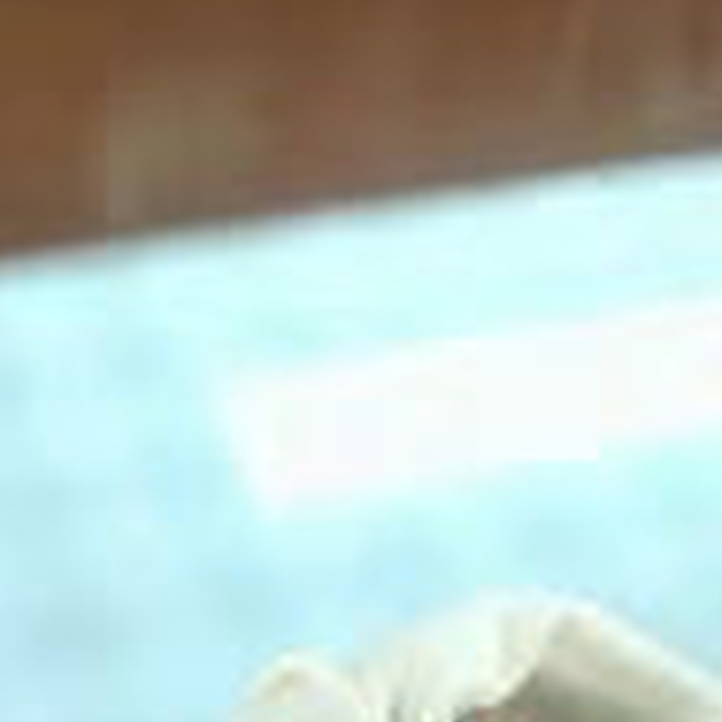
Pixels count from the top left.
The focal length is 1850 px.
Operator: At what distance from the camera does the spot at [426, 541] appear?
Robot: About 0.836 m.
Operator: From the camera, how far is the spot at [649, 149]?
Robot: About 1.169 m.
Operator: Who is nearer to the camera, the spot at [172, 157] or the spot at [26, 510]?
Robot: The spot at [26, 510].
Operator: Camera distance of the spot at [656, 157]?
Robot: About 1.102 m.
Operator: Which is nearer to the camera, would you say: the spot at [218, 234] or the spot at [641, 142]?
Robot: The spot at [218, 234].
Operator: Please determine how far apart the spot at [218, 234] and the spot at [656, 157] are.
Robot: About 0.288 m.
